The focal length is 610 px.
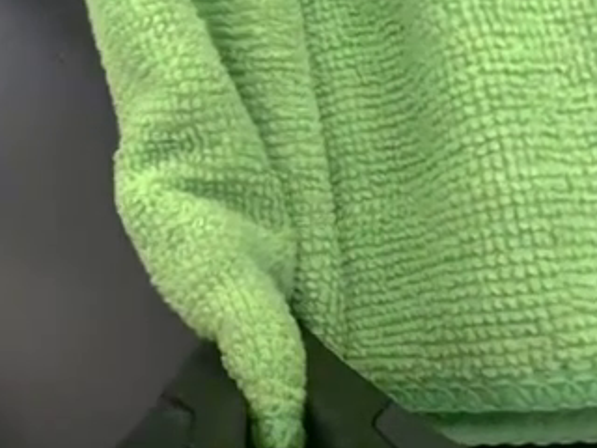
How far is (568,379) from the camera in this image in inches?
3.88

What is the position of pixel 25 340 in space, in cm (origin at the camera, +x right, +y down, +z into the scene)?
(-5.8, 2.5, 12.0)

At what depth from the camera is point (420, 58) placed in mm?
113

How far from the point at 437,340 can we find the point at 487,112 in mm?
39

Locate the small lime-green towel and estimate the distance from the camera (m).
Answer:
(485, 144), 0.106 m

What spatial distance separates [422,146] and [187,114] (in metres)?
0.042

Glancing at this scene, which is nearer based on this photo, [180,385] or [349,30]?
[180,385]

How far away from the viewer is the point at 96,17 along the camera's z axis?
0.372 feet

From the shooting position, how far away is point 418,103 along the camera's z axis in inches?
4.44

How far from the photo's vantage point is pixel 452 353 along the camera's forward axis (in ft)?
0.340

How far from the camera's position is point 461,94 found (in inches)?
4.26

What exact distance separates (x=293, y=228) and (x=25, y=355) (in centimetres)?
6.3

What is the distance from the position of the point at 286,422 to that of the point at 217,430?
0.050 ft

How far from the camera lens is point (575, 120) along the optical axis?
0.107 m

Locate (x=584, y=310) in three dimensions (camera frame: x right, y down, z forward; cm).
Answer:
(4.3, 1.3, 10.0)

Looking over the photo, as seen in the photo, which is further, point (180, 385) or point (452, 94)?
point (452, 94)

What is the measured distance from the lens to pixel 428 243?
108 mm
